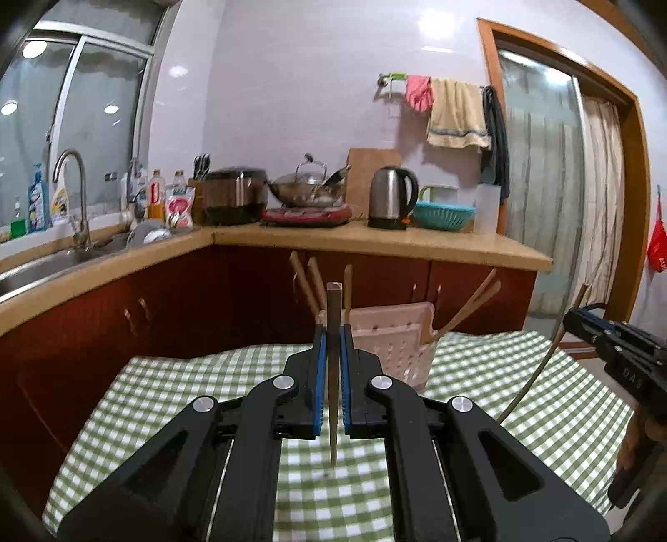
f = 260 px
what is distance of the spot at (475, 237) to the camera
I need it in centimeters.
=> about 89.9 centimeters
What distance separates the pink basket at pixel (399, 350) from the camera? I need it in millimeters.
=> about 345 millimeters
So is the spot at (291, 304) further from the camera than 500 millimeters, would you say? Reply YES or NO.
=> YES
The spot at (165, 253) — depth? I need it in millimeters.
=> about 624 millimeters
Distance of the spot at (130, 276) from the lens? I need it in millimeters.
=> about 506 millimeters
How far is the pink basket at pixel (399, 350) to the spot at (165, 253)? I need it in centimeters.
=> about 66.3 centimeters
